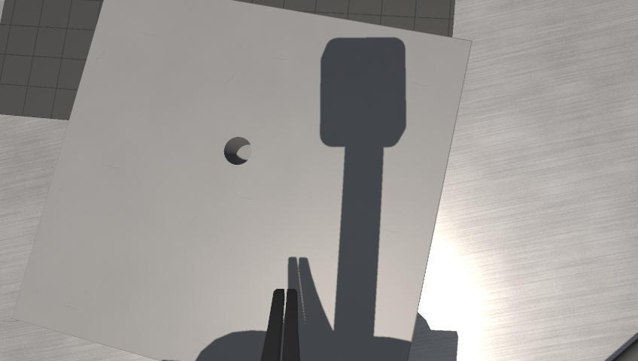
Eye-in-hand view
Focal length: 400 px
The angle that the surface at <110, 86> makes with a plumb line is 90 degrees.
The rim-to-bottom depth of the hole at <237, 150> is 0.017 metres.
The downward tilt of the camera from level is 82 degrees.
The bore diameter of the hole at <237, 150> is 0.012 metres.
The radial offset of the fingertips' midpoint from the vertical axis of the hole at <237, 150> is 0.060 metres.
